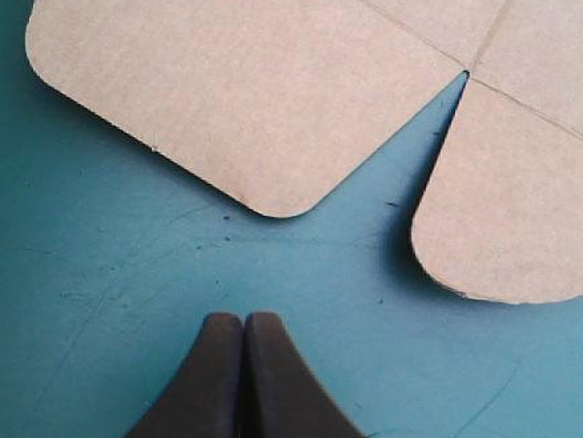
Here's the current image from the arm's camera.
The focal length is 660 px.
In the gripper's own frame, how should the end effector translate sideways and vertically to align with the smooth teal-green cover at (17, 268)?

Left: 8.5 centimeters, then down: 4.5 centimeters.

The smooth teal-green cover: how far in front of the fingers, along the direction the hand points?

12.2 centimeters.

